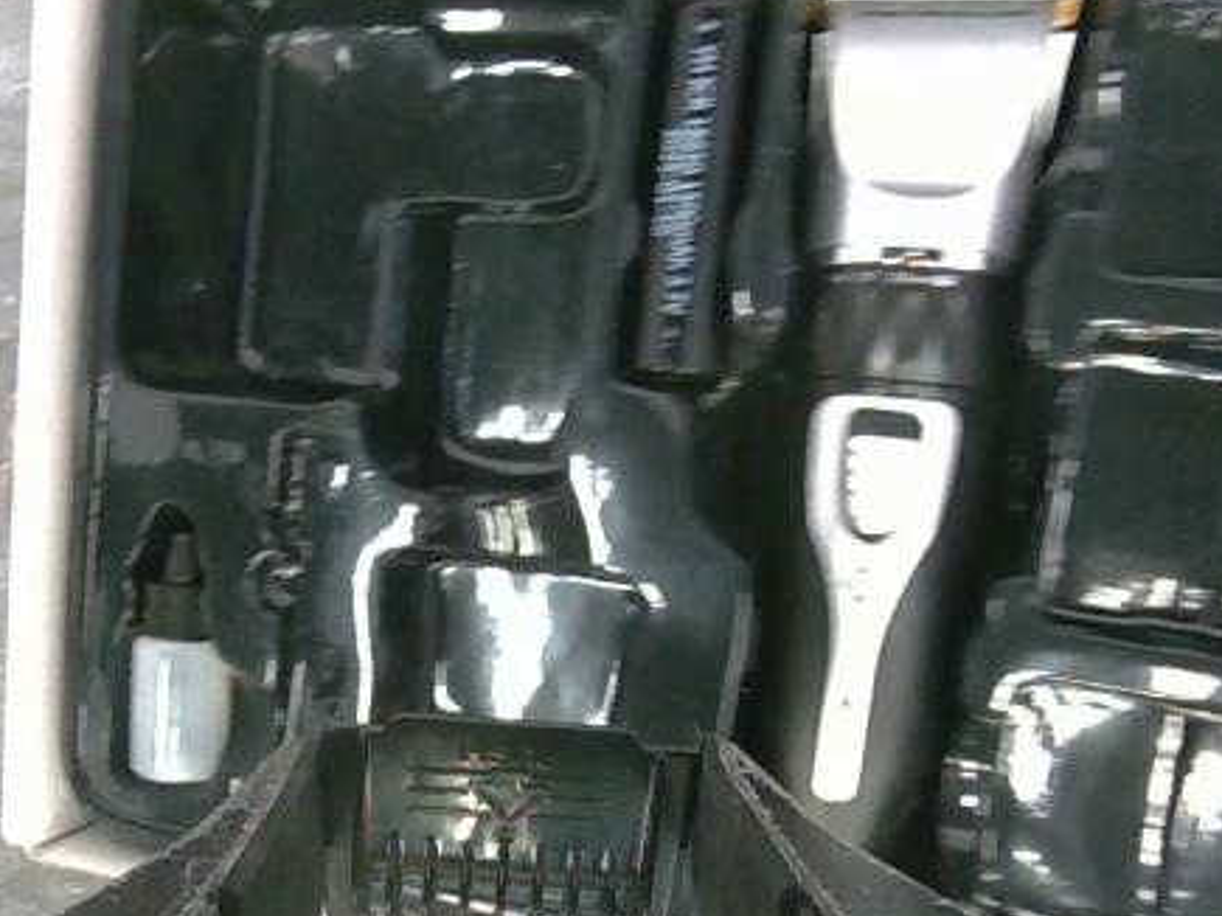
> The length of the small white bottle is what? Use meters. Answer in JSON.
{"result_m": 0.054}
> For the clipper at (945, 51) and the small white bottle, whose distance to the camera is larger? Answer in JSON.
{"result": "small white bottle"}
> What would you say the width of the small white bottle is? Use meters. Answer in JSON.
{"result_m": 0.020}
